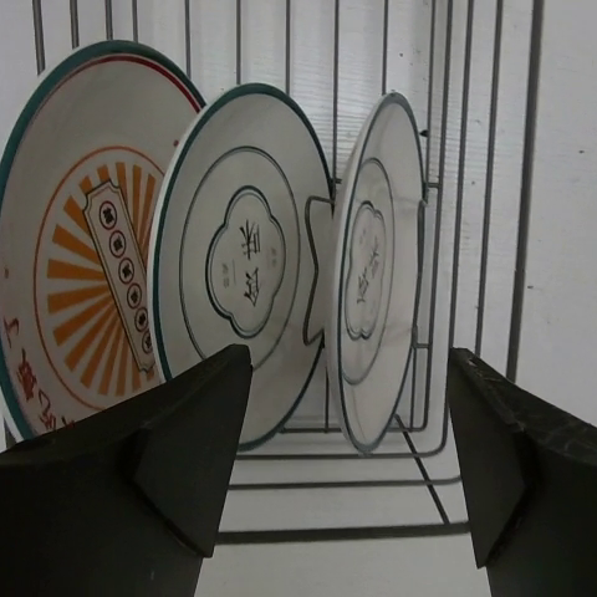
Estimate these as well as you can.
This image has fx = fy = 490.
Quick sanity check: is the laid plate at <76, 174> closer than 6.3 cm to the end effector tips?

No.

